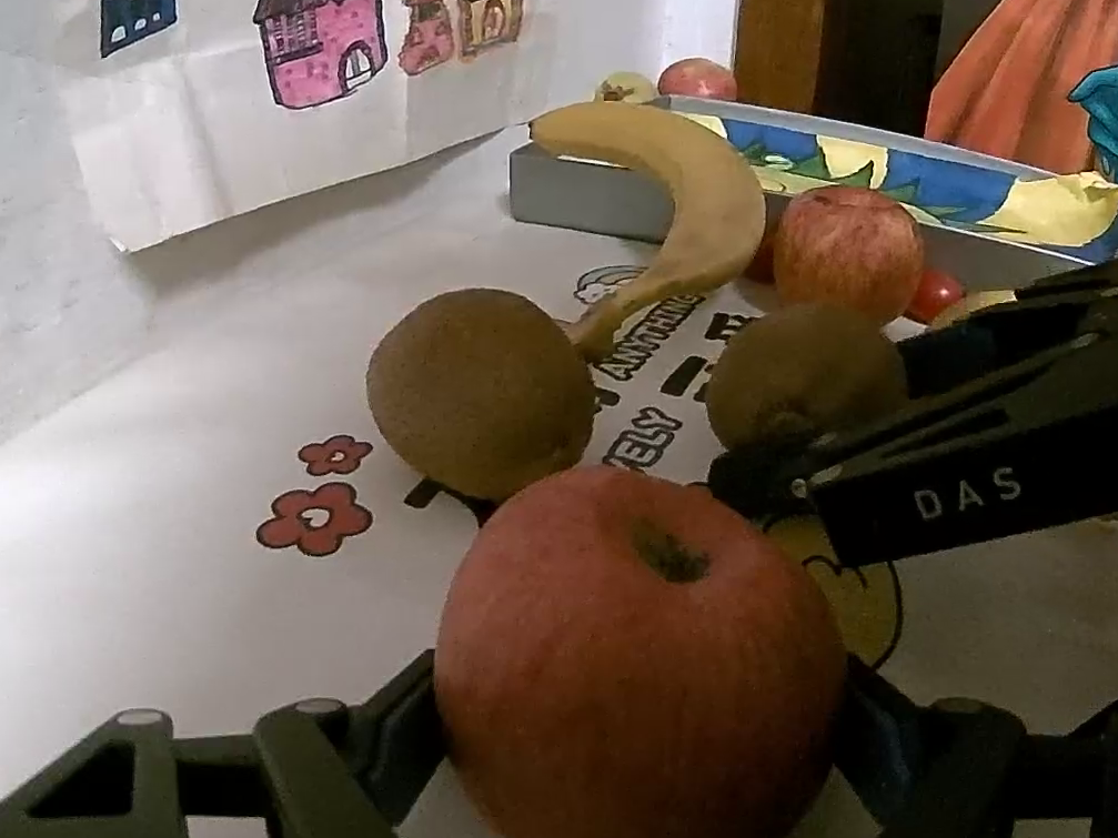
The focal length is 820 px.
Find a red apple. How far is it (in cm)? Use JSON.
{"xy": [640, 673], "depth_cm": 10.6}
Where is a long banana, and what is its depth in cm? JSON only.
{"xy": [719, 208], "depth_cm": 31.6}
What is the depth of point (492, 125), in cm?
46.3
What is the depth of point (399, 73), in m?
0.355
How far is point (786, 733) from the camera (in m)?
0.110
